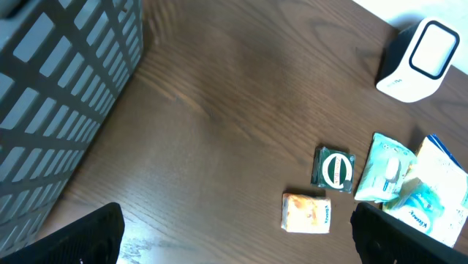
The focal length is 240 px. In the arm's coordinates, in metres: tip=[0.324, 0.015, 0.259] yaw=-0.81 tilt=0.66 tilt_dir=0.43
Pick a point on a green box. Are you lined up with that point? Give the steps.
Green box: pixel (333, 162)
Going straight down, the gripper lands at: (189, 184)
Gap right in the picture ≈ 0.226 m
Gap up in the picture ≈ 0.036 m
Picture right, in the arm's axes = (cos(yaw), sin(yaw)) = (cos(-0.81), sin(-0.81)) = (0.689, -0.724)
Picture up, in the arm's axes = (-sin(yaw), cos(yaw)) = (0.724, 0.689)
Move = gap right · picture right + gap up · picture up = 0.226 · (0.689, -0.724) + 0.036 · (0.724, 0.689) = (0.182, -0.139) m
Target = tip + move = (0.324, 0.015) + (0.182, -0.139) = (0.506, -0.124) m
Length of the move = √(0.182² + (-0.139)²) = 0.229 m
Lined up (within 0.02 m)? 0.229 ≥ 0.02, so no
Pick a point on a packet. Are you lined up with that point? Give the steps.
Packet: pixel (390, 158)
Going straight down, the gripper lands at: (189, 184)
Gap right in the picture ≈ 0.329 m
Gap up in the picture ≈ 0.044 m
Picture right, in the arm's axes = (cos(yaw), sin(yaw)) = (cos(-0.81), sin(-0.81)) = (0.689, -0.724)
Picture up, in the arm's axes = (-sin(yaw), cos(yaw)) = (0.724, 0.689)
Move = gap right · picture right + gap up · picture up = 0.329 · (0.689, -0.724) + 0.044 · (0.724, 0.689) = (0.259, -0.208) m
Target = tip + move = (0.324, 0.015) + (0.259, -0.208) = (0.583, -0.193) m
Length of the move = √(0.259² + (-0.208)²) = 0.332 m
Lined up (within 0.02 m)? 0.332 ≥ 0.02, so no
